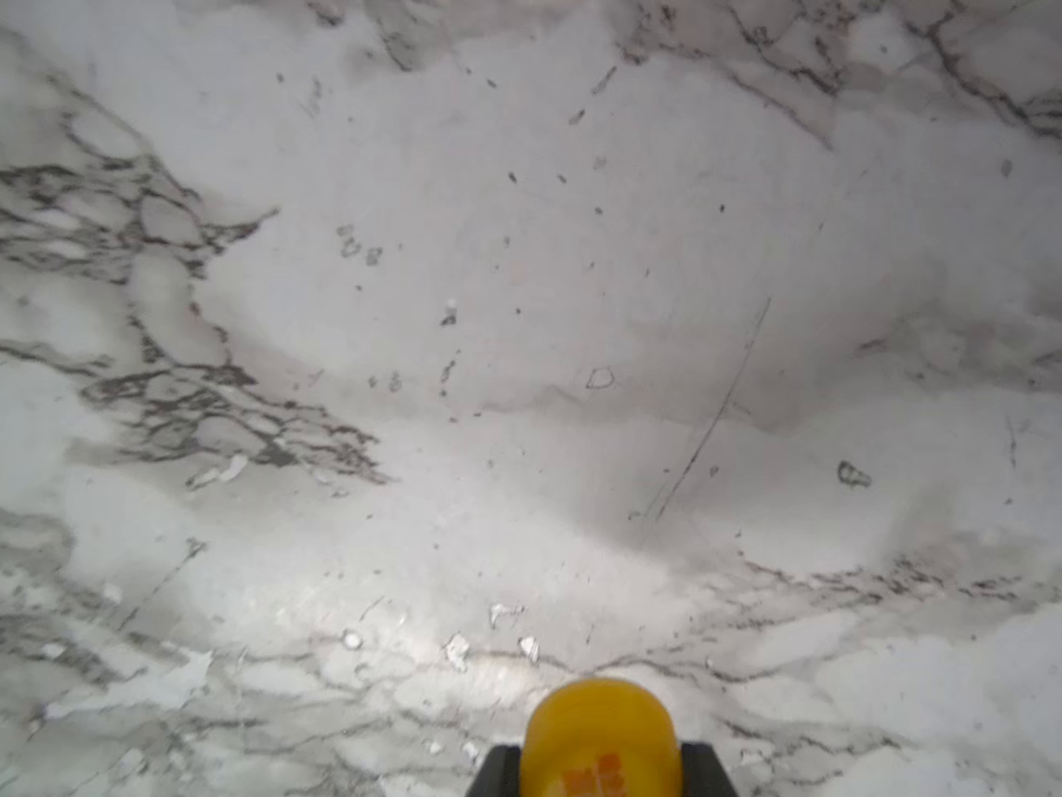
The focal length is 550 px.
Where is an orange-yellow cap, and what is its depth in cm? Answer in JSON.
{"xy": [602, 749], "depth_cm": 8.5}
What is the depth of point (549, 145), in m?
0.116
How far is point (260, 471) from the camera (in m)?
0.130
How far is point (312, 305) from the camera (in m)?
0.122
